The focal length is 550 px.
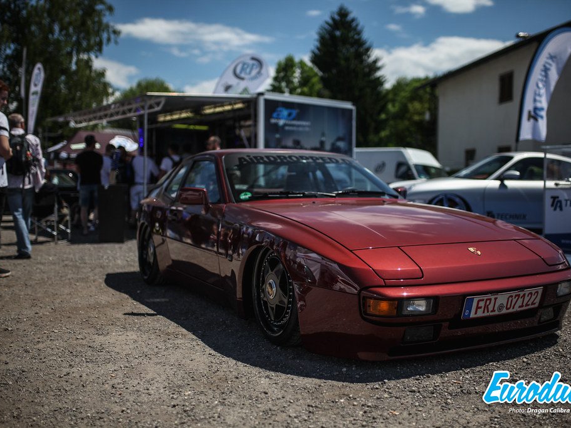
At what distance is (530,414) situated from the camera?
8.11ft

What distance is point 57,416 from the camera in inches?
98.2

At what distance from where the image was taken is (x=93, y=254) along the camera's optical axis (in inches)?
317

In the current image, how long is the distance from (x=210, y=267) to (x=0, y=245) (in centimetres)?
582

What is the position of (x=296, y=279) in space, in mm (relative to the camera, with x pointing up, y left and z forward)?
(-374, -61, 3105)

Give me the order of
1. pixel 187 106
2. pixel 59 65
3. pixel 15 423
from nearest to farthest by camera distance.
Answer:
pixel 15 423, pixel 187 106, pixel 59 65

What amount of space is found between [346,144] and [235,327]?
810cm

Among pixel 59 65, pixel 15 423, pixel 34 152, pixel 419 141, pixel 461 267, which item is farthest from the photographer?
pixel 419 141

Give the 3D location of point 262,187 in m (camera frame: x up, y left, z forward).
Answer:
(0.22, 0.19, 4.40)

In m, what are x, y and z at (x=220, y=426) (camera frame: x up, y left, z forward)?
(-0.91, 0.28, 2.35)

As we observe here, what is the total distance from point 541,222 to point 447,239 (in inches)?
230

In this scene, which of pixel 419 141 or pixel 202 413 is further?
pixel 419 141

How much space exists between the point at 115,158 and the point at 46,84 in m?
20.5

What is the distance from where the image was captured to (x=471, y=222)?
368 cm

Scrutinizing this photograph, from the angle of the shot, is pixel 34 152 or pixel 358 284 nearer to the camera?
pixel 358 284

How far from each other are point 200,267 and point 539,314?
8.14 feet

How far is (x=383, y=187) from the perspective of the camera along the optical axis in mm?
4724

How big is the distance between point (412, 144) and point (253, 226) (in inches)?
1948

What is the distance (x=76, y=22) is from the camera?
94.5ft

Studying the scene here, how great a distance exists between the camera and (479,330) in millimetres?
2912

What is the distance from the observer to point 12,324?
13.5ft

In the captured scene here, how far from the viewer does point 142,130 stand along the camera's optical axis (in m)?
14.1

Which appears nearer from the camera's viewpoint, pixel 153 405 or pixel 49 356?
pixel 153 405
